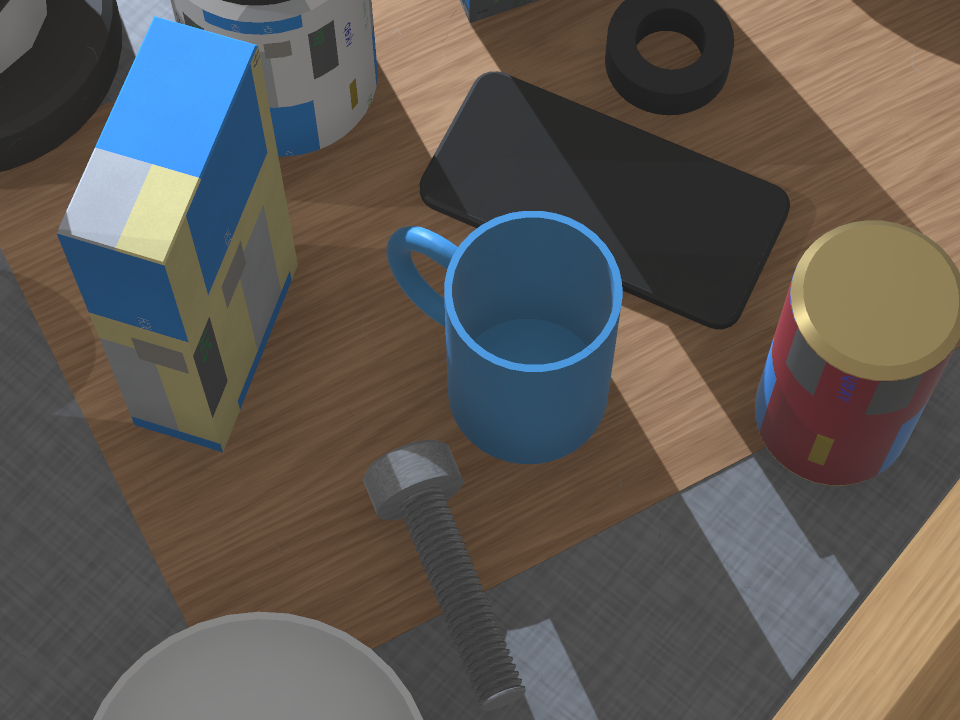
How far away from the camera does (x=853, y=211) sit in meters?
0.941

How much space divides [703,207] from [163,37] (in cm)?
27.5

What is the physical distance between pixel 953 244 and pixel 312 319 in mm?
283

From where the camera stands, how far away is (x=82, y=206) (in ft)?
2.419

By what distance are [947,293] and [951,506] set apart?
1036mm

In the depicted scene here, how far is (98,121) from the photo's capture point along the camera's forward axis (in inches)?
37.77

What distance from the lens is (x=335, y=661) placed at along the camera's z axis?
0.841 m

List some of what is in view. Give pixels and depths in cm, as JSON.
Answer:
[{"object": "phone", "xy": [616, 186], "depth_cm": 93.7}]

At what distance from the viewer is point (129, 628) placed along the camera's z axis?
867mm

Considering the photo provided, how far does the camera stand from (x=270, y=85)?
0.889 meters

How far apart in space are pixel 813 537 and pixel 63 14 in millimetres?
399

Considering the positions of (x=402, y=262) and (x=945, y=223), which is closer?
(x=402, y=262)

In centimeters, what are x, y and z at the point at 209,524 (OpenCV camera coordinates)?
(-11.3, 6.8, 88.4)

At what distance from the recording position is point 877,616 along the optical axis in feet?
5.751

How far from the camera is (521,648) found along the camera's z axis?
0.863 metres

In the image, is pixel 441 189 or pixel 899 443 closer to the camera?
pixel 899 443

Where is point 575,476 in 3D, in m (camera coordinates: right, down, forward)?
(0.040, 0.049, 0.892)
